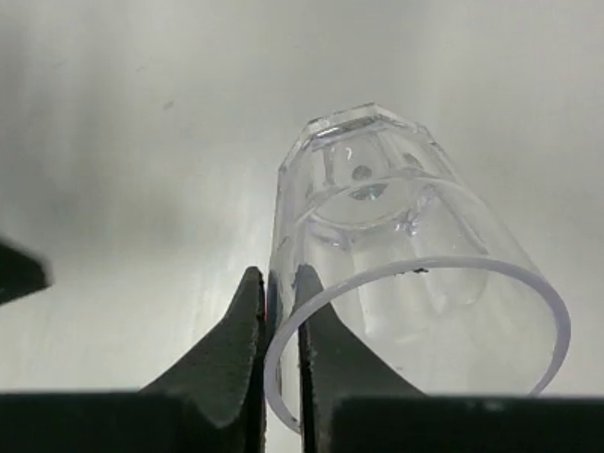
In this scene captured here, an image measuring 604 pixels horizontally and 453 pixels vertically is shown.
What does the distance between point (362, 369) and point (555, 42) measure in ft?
0.76

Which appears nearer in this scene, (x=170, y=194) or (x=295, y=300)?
(x=295, y=300)

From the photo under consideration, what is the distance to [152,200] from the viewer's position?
0.31m

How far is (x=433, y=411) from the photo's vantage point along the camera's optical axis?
3.4 centimetres

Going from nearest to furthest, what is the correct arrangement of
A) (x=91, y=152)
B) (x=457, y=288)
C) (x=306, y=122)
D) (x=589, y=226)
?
(x=457, y=288), (x=589, y=226), (x=306, y=122), (x=91, y=152)

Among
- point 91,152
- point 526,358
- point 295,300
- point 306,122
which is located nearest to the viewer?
point 295,300

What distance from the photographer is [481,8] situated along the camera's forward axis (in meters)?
0.27

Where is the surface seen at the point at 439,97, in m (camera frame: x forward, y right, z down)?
(0.277, 0.065, -0.061)

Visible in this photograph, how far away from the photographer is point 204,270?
304 millimetres

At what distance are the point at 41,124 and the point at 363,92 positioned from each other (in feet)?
0.59

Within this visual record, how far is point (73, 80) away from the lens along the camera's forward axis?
317mm

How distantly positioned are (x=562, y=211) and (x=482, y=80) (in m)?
0.07

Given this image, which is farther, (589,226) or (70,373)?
(70,373)

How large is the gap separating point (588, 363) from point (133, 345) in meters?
0.22

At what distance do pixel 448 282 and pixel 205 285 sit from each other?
127 mm

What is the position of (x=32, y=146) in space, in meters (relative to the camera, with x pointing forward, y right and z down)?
(0.324, -0.151, -0.045)

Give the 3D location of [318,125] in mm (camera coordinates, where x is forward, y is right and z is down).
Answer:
(289, 8, -50)

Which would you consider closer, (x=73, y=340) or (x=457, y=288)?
(x=457, y=288)

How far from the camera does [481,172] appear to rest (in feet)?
0.90

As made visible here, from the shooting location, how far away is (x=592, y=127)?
263 millimetres

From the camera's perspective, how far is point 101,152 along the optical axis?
1.032 ft

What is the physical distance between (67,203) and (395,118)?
18.2cm

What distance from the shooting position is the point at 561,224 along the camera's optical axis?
267mm
